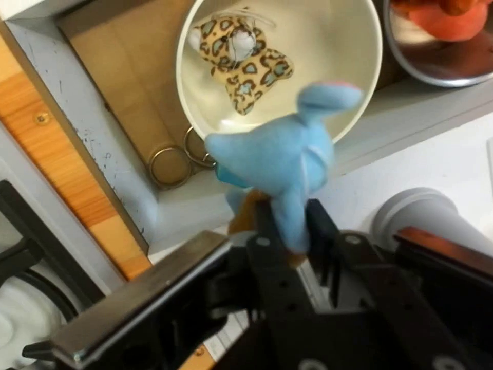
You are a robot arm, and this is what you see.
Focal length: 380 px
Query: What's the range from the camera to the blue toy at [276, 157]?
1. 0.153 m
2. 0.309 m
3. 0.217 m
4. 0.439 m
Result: 1
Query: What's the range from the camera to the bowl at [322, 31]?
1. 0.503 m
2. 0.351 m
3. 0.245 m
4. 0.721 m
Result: 3
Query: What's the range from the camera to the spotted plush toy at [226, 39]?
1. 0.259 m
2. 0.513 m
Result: 1
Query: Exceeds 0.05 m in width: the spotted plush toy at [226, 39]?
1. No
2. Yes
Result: 2
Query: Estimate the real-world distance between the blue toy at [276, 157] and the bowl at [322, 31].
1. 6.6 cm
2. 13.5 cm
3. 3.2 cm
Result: 2
